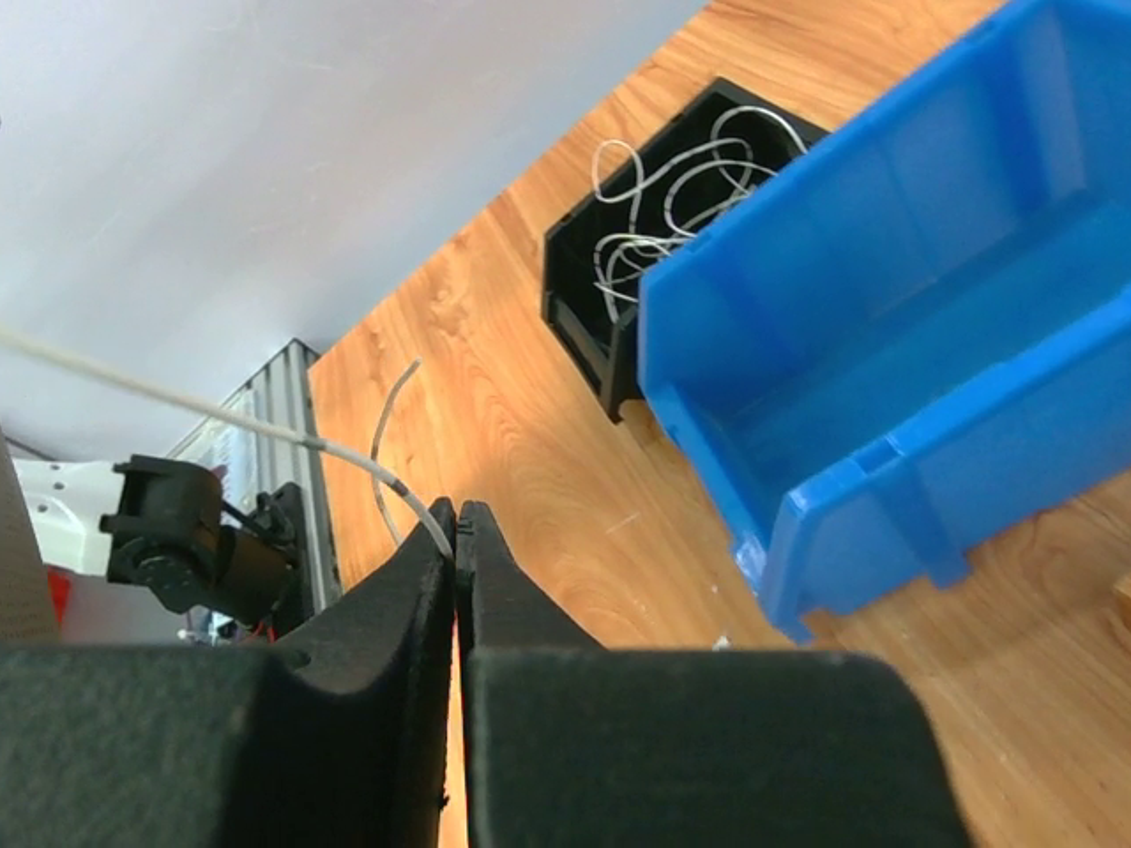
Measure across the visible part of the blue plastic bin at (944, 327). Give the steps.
Actual size ≈ 17.4 cm
Opposite edges: (875, 106), (1107, 476)
Size in the image = √((1107 − 875)² + (476 − 106)²) = 437 px
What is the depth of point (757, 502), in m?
0.353
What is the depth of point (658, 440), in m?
0.451
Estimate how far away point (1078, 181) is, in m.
0.357
